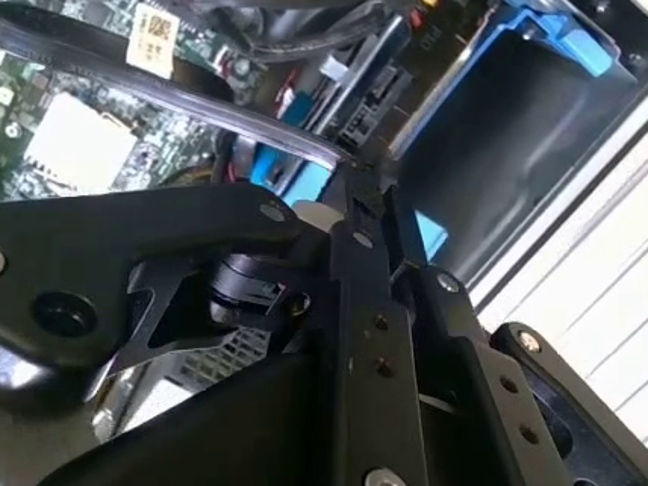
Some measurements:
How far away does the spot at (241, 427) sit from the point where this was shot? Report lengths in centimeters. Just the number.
7.4

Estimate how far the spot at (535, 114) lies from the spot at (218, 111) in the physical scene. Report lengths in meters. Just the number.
0.134

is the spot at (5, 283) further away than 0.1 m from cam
no

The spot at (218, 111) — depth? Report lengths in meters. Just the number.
0.150

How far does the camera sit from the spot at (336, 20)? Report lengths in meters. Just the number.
0.217

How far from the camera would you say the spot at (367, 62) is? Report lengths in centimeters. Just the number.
18.2

